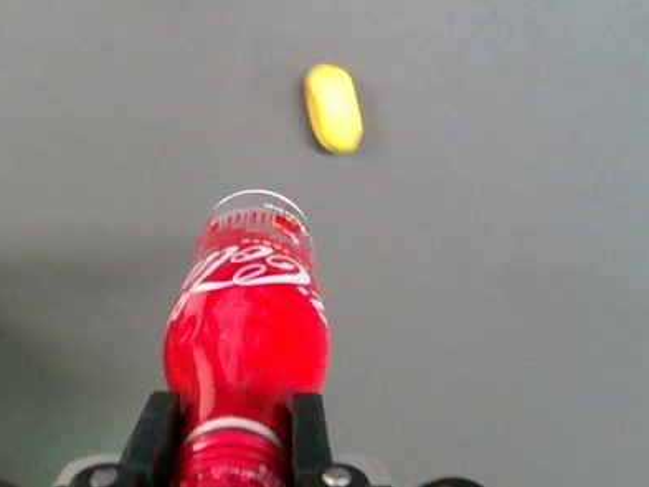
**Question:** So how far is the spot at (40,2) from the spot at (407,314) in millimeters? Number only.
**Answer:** 490

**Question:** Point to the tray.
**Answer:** Not in frame

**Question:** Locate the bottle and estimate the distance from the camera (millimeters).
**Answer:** (245,327), 171 millimetres

